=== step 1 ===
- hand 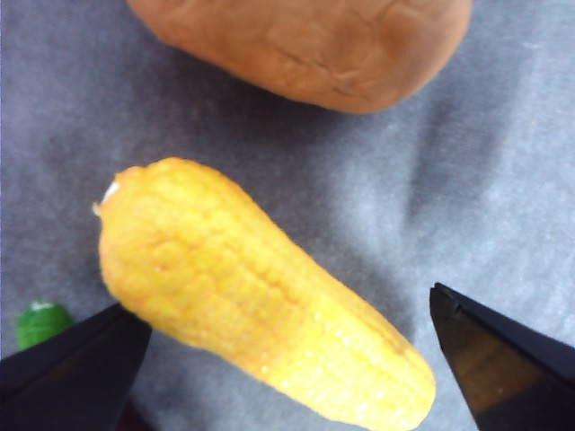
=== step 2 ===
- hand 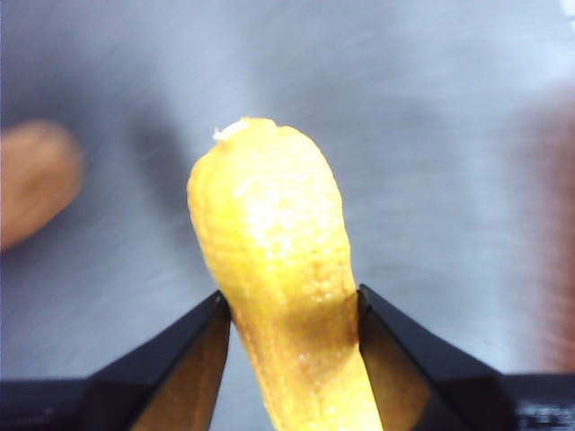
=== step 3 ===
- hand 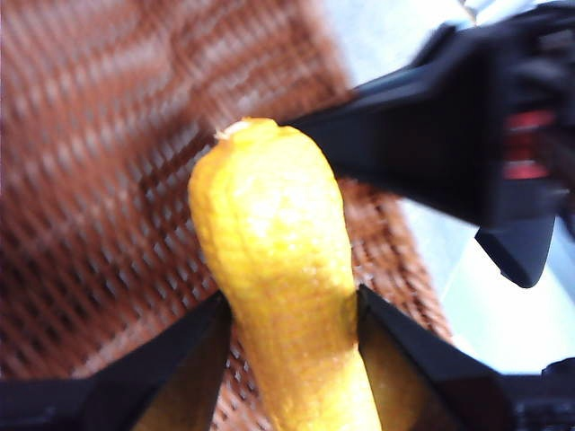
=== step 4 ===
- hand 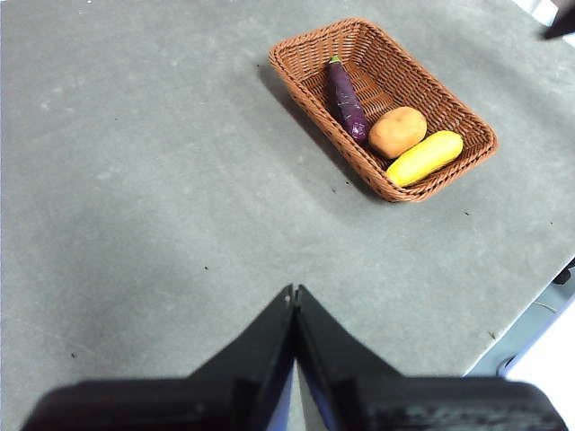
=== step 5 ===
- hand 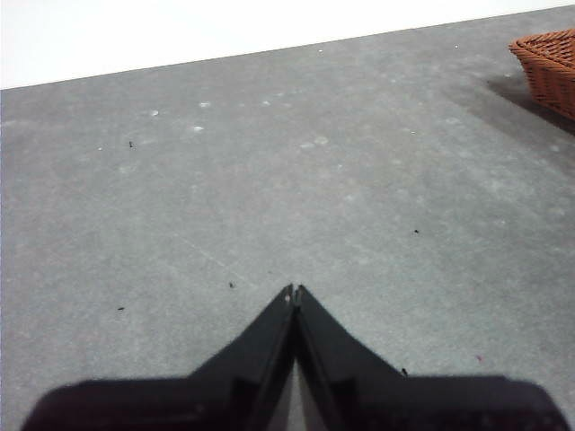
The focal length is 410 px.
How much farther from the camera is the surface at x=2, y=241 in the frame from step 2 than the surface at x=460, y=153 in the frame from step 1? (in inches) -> 2.7
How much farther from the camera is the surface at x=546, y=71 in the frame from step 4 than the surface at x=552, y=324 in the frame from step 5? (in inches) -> 20.0
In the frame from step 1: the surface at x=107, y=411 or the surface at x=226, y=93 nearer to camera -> surface at x=107, y=411
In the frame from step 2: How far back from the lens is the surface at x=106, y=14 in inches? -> 12.9
